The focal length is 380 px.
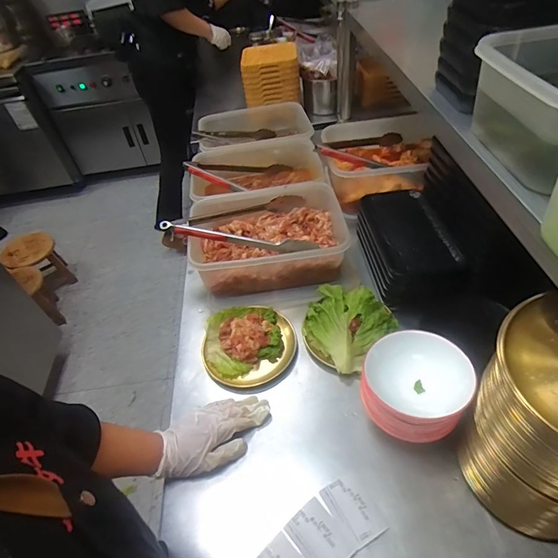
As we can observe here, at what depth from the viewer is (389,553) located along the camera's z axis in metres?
0.459

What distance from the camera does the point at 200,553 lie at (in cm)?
48.2

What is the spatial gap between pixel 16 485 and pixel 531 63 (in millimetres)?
679

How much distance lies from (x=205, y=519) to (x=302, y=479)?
0.140 meters

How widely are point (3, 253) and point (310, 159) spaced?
1.716m

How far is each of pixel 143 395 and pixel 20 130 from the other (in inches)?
72.01

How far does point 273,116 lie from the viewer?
1.149m

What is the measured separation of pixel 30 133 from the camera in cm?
229.6

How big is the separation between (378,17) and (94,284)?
69.14 inches

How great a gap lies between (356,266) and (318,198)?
17.3 centimetres

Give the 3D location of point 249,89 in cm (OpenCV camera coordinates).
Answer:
(-9.1, -58.5, 117.0)

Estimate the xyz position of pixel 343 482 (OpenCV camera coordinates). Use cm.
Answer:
(8.7, 27.5, 51.1)

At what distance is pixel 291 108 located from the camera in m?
1.132

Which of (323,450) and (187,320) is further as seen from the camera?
(187,320)

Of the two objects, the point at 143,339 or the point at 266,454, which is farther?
the point at 143,339

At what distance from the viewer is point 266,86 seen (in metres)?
1.167

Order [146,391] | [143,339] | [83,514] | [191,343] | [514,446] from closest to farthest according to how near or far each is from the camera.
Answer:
[83,514] → [514,446] → [191,343] → [146,391] → [143,339]

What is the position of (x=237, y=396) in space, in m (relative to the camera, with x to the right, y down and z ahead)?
(-0.067, 0.191, 0.618)

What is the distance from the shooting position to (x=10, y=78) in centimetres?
200.7

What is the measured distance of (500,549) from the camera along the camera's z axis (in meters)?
0.453

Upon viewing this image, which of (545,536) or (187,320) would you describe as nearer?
(545,536)

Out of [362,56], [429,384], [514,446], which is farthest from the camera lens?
[362,56]

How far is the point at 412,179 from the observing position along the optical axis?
0.828 metres
